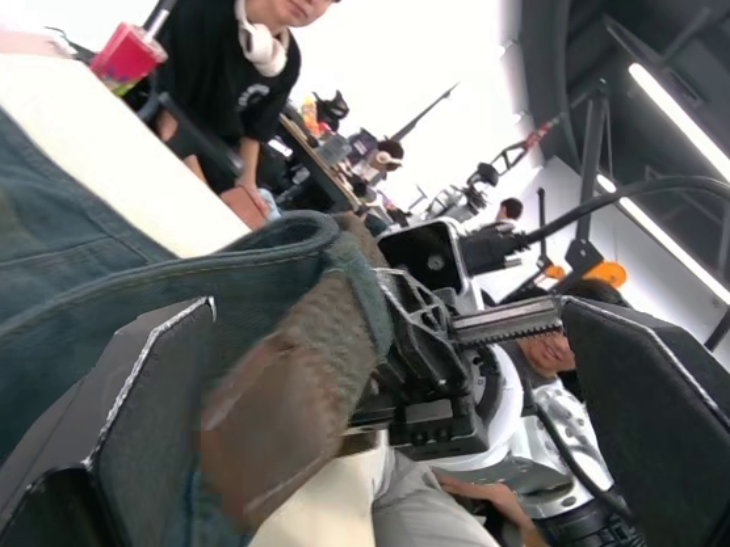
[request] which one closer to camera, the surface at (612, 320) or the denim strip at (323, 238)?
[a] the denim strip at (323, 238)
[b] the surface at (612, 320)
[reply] b
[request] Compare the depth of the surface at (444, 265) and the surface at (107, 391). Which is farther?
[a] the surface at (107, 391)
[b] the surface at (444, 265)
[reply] b
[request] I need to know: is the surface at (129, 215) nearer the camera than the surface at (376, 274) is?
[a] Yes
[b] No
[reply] b
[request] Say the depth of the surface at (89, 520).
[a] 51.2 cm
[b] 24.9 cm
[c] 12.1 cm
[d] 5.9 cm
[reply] d
